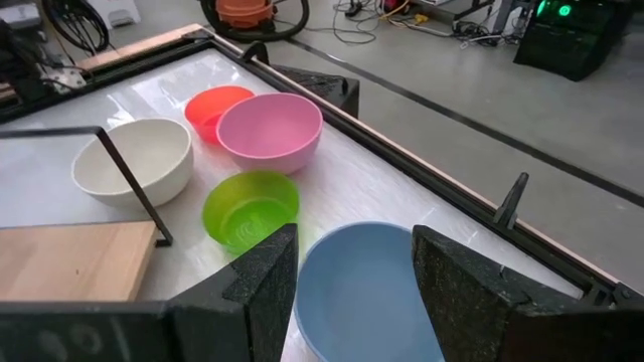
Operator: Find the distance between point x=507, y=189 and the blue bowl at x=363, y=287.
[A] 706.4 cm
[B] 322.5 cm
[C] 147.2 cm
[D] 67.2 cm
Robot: [C]
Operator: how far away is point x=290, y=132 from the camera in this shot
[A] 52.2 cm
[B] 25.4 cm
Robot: [A]
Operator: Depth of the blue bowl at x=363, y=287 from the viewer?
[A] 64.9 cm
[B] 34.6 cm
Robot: [B]
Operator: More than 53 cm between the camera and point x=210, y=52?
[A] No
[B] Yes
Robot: [B]
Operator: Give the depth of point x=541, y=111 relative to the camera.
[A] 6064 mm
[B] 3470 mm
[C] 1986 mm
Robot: [C]
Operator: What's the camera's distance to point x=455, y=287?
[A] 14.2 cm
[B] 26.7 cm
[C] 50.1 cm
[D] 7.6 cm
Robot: [D]
